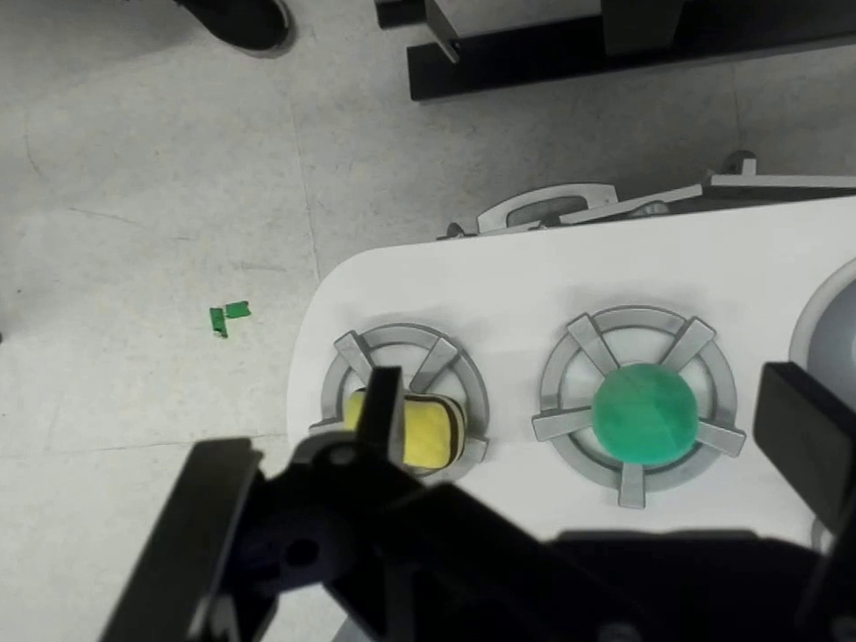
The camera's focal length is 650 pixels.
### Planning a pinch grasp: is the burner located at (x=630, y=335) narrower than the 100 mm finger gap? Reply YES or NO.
NO.

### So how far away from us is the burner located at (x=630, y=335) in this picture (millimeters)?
It's roughly 474 mm from the lens.

